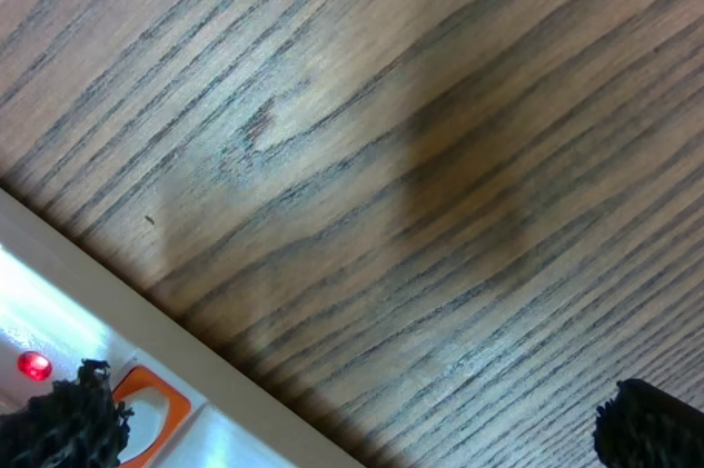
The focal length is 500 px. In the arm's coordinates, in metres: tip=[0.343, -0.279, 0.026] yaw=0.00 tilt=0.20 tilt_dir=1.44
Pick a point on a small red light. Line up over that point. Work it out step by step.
Small red light: at (31, 362)
Spot straight below the gripper: (367, 330)
Error right in the image ~ -0.068 m
Error up in the image ~ 0.005 m (as if seen from straight overhead; perspective puts the point's pixel below the landing spot)
Image right, in the arm's axes = (cos(yaw), sin(yaw)) = (cos(0.00), sin(0.00)) = (1.000, 0.000)
Image up, in the arm's axes = (-sin(yaw), cos(yaw)) = (0.000, 1.000)
Move = error right * image right + error up * image up = -0.068 * (1.000, 0.000) + 0.005 * (0.000, 1.000) = (-0.068, 0.005) m
Target = tip + move = (0.343, -0.279) + (-0.068, 0.005) = (0.275, -0.274) m
Distance to move = sqrt((-0.068)**2 + 0.005**2) = 0.068 m
Lined up to begin with (within 0.02 m)? 0.068 >= 0.02, so no
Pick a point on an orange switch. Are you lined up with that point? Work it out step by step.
Orange switch: at (140, 382)
Spot straight below the gripper: (367, 330)
Error right in the image ~ -0.048 m
Error up in the image ~ -0.002 m
Image right, in the arm's axes = (cos(yaw), sin(yaw)) = (cos(0.00), sin(0.00)) = (1.000, 0.000)
Image up, in the arm's axes = (-sin(yaw), cos(yaw)) = (0.000, 1.000)
Move = error right * image right + error up * image up = -0.048 * (1.000, 0.000) + (-0.002) * (0.000, 1.000) = (-0.048, -0.002) m
Target = tip + move = (0.343, -0.279) + (-0.048, -0.002) = (0.295, -0.281) m
Distance to move = sqrt((-0.048)**2 + (-0.002)**2) = 0.048 m
Lined up (within 0.02 m)? 0.048 >= 0.02, so no
